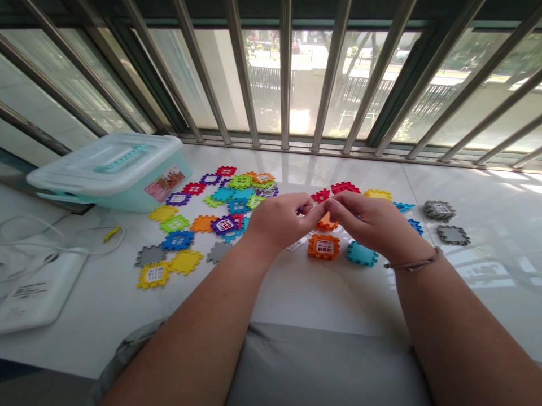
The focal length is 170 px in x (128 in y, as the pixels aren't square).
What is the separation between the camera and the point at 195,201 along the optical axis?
450 millimetres

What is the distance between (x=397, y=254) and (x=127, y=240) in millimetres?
480

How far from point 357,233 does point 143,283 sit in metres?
0.371

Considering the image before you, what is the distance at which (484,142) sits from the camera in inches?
21.36

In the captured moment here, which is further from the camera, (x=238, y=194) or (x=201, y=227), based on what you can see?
(x=238, y=194)

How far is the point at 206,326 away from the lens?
0.617ft

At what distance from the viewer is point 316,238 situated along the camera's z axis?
317 mm

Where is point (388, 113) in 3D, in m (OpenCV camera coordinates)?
(0.330, -0.332, 0.468)

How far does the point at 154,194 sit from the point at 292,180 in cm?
48.5

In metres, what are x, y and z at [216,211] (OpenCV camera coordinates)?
(-0.124, 0.026, 0.419)

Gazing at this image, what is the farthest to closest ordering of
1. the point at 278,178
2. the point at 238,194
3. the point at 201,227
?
the point at 278,178
the point at 238,194
the point at 201,227

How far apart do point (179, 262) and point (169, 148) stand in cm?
31.7

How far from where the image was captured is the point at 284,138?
545 mm

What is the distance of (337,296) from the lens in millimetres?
258

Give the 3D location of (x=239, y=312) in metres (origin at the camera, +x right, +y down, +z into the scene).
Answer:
(-0.036, 0.167, 0.203)

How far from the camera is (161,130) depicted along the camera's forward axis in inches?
25.28

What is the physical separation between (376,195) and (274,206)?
27.4 centimetres

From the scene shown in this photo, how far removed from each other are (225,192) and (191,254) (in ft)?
0.645

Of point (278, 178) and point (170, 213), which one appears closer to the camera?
point (170, 213)

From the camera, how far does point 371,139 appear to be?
54.2 cm

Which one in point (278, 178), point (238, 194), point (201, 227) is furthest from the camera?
point (278, 178)

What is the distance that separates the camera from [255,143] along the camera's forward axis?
58.7 centimetres
